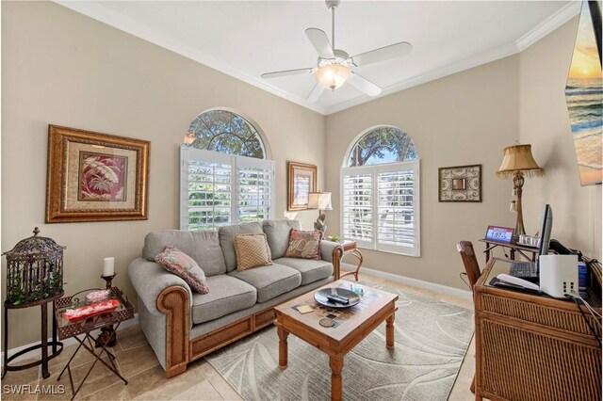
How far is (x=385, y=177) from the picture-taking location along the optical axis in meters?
4.00

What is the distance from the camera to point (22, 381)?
1.72m

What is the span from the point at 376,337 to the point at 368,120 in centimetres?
336

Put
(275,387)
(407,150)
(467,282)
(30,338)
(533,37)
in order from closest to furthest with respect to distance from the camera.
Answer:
(275,387), (30,338), (533,37), (467,282), (407,150)

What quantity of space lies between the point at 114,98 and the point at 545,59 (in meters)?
4.35

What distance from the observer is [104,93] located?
2371 mm

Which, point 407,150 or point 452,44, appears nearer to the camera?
point 452,44

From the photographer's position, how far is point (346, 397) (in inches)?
63.0

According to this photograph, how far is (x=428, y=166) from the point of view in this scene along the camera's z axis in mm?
3547

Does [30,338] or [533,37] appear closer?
[30,338]

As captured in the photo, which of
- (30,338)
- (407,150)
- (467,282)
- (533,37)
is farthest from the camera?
(407,150)

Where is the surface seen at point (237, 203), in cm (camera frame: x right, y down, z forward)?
(-92, 5, 349)

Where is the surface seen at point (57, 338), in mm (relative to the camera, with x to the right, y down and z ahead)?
(-2029, 1145, 2012)

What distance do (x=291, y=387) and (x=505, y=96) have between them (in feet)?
12.5

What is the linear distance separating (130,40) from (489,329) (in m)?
3.93

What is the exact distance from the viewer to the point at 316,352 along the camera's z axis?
80.4 inches

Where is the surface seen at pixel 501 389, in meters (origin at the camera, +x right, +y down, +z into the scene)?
(1.13, 1.07, 1.37)

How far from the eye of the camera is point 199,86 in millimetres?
3066

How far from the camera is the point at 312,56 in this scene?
3072 mm

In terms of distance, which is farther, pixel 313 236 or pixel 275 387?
pixel 313 236

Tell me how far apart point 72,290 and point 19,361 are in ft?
1.85

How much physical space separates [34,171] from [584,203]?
14.5ft

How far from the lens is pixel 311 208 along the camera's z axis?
4133 millimetres
